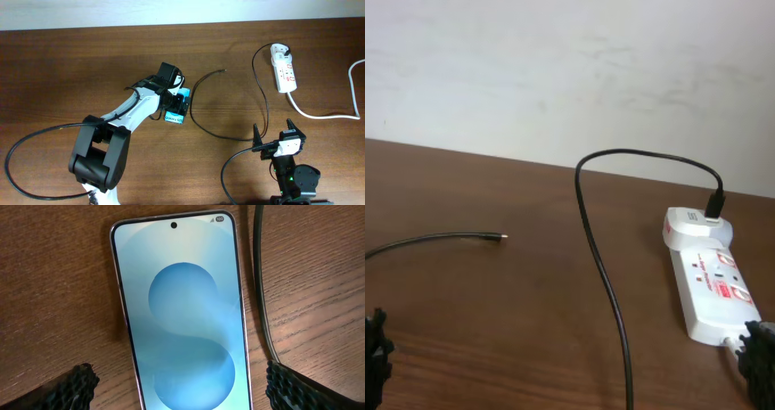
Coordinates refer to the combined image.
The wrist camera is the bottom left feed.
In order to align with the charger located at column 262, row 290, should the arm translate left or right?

right

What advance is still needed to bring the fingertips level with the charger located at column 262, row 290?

4.2cm in the pointing direction.

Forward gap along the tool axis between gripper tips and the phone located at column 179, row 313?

It's 2.6cm.

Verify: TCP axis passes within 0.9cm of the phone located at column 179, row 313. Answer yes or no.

no

